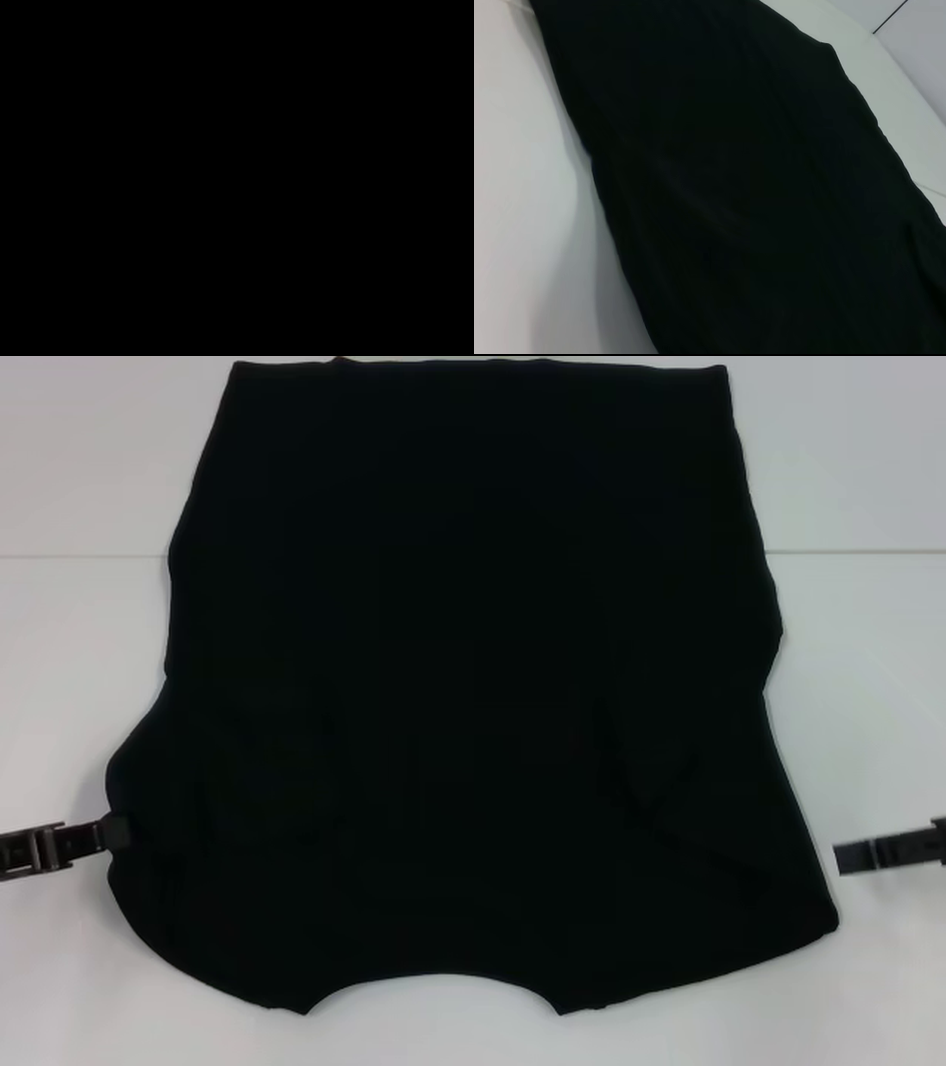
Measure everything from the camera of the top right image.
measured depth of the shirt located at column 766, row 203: 40.0 centimeters.
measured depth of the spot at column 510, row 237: 24.1 centimeters.
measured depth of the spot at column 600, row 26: 41.6 centimeters.
